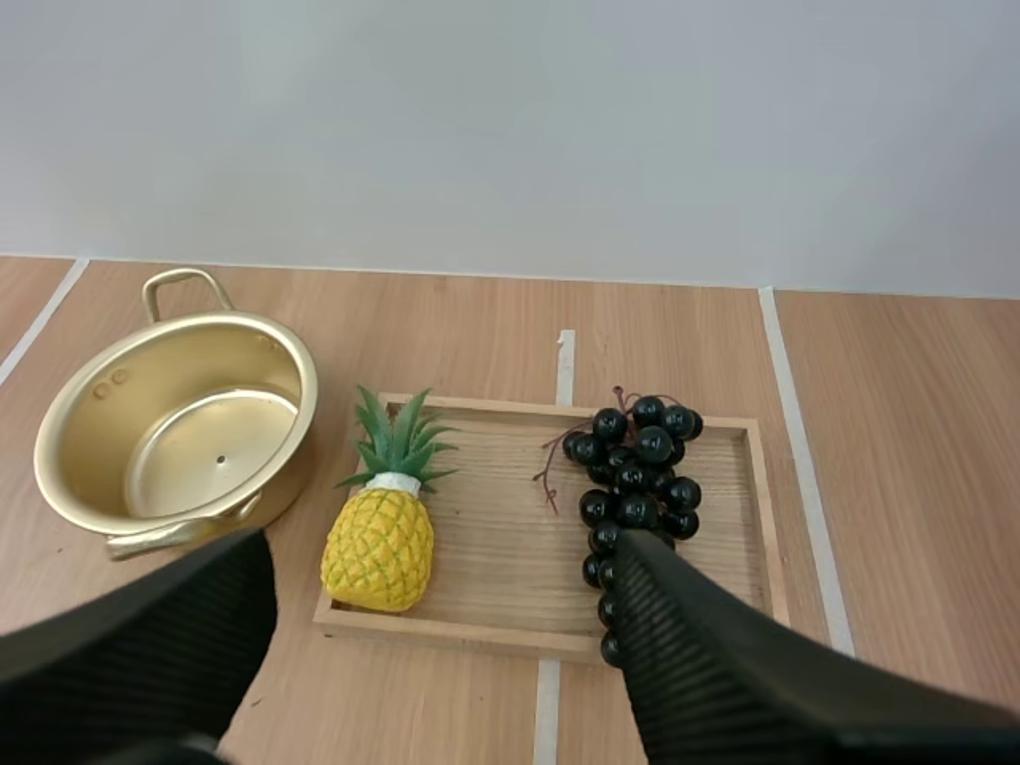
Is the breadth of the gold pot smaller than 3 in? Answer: nope
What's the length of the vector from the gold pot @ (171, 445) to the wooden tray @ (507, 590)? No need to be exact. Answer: approx. 10 in
